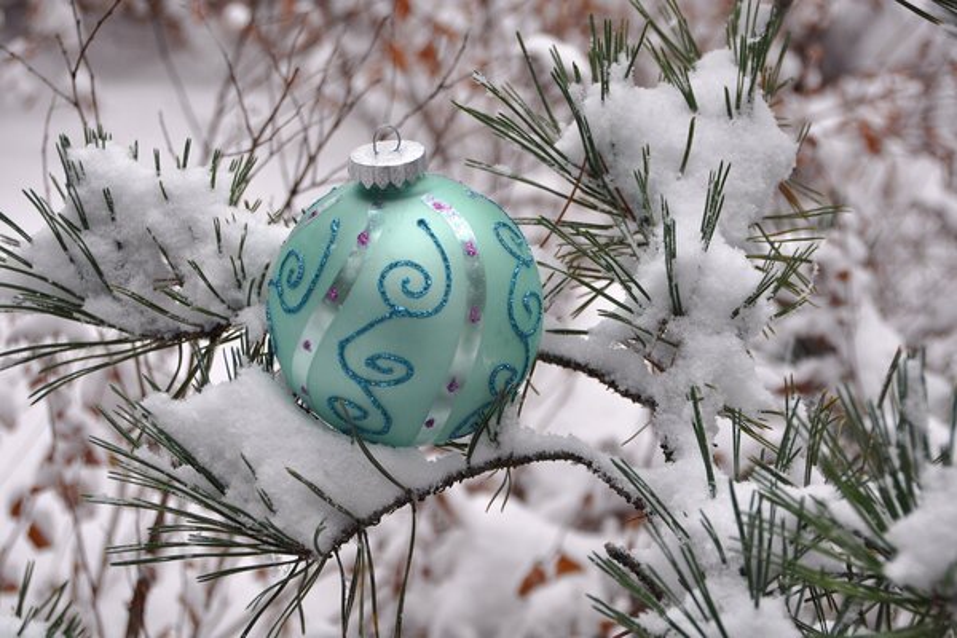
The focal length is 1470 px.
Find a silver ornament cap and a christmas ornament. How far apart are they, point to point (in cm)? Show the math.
Silver ornament cap: at (388, 161), depth: about 42.9 cm
Christmas ornament: at (404, 303), depth: about 41.2 cm
Gap in the image plane: about 4.2 cm
Depth gap = 42.9 - 41.2 = 1.7 cm
Distance = sqrt(gap in the image plane^2 + depth gap^2) = sqrt(4.2^2 + 1.7^2) = 4.5 cm
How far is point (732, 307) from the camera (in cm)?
43.8
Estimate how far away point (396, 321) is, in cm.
41.2
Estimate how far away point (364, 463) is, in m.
0.431
